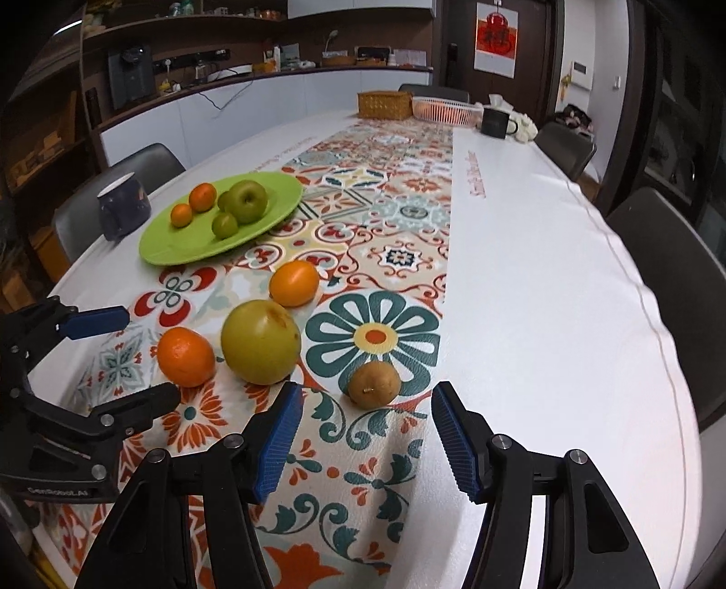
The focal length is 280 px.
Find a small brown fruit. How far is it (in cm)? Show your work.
Location: (374, 384)
Endpoints: (355, 404), (393, 366)
Apparent span = √((393 − 355)² + (404 − 366)²) = 54 px
Real span ≈ 2.9 cm
Distance from the camera = focal length × real span ÷ apparent span = 280 × 2.9 ÷ 54 = 15.0 cm
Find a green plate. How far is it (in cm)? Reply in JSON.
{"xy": [181, 246], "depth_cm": 26.1}
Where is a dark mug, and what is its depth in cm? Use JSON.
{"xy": [495, 123], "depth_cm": 64.4}
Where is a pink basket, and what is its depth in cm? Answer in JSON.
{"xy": [447, 110], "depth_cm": 70.6}
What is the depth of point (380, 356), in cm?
17.7
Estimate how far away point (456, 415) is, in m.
0.093
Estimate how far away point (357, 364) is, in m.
0.173
